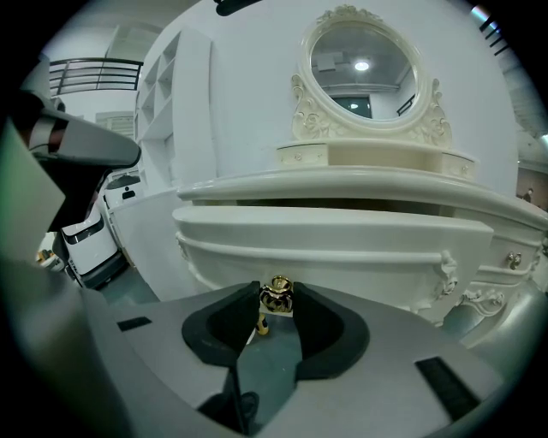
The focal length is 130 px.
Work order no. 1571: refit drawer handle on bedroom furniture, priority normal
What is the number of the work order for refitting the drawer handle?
Work order no. 1571
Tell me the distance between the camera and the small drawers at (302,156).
37.4cm.
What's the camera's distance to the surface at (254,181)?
13.8cm.
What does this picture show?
A robot gripper is at the front of an ornate cream dressing table, holding a gold-coloured knob on a partly open drawer, with white walls and shelves around it.
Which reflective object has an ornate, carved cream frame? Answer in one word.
Mirror
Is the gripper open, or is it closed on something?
The gripper is closed on a small gold-coloured knob.
